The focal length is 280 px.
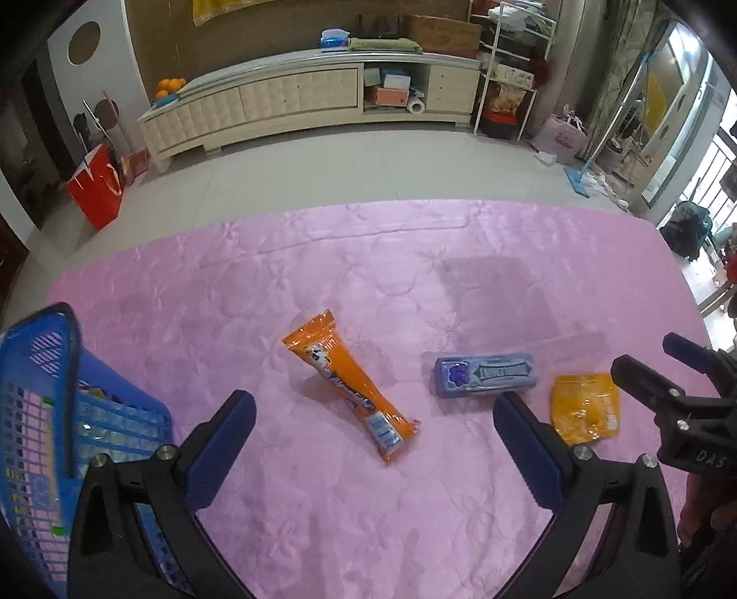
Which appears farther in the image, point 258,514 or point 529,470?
point 258,514

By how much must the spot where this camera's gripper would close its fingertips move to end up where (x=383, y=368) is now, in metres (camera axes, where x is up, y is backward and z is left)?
(-0.009, -0.076, -0.008)

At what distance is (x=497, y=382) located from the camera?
183 millimetres

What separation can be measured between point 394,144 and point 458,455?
4.158ft

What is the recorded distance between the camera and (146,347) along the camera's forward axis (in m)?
0.205

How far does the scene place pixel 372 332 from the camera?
220mm

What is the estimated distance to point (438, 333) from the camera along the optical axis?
8.69 inches

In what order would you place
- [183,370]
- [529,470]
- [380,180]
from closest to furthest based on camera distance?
[529,470] < [183,370] < [380,180]

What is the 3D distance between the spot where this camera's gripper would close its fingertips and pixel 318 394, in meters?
0.081

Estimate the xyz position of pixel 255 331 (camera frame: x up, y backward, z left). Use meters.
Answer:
(-0.019, -0.217, 0.096)

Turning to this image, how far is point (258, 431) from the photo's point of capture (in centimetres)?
18.0

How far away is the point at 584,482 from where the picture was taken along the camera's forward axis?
48mm

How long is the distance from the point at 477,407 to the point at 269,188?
1.056 m

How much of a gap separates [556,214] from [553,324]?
0.172 meters

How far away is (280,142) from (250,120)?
19.8 centimetres

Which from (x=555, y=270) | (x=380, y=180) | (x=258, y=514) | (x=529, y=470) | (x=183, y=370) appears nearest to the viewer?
(x=529, y=470)

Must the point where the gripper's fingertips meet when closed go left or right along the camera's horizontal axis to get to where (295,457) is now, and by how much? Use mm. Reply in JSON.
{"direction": "left", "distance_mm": 54}

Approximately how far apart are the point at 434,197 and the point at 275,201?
57.6 centimetres

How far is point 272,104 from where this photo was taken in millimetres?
990

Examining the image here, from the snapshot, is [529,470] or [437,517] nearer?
[529,470]

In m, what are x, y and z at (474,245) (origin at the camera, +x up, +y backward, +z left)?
(0.064, -0.266, -0.102)

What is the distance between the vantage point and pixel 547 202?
1003mm

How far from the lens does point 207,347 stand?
0.686 feet

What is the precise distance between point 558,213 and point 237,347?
0.402 m

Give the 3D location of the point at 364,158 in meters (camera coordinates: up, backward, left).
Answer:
(0.626, -1.057, 0.037)

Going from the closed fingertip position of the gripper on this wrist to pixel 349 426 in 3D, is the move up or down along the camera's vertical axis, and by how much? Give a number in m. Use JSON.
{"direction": "down", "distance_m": 0.048}
